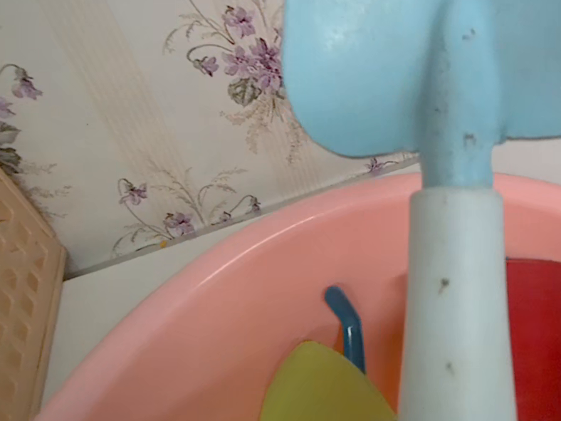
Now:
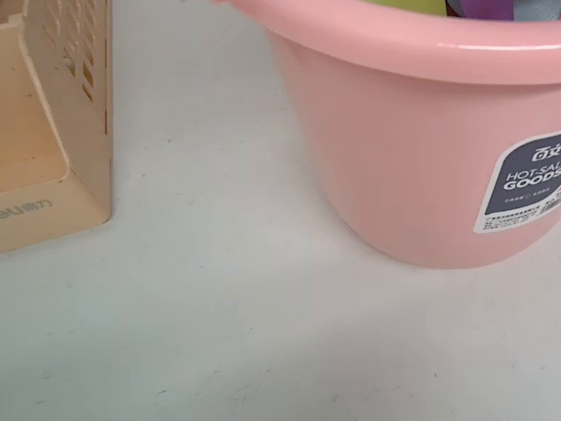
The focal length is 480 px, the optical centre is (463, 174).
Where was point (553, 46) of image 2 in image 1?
out of view
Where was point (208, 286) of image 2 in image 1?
out of view
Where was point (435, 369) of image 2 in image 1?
out of view
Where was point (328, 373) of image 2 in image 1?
out of view
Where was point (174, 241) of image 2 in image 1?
out of view
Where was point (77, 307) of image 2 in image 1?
out of view
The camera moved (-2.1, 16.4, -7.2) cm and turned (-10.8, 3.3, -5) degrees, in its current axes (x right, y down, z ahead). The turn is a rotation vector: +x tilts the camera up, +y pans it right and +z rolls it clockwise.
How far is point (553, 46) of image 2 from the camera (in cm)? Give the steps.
In image 1: out of view, so can't triangulate
Estimated depth ≈ 12.9 cm
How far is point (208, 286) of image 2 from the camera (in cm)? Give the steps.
In image 1: out of view, so can't triangulate
Estimated depth ≈ 27.0 cm
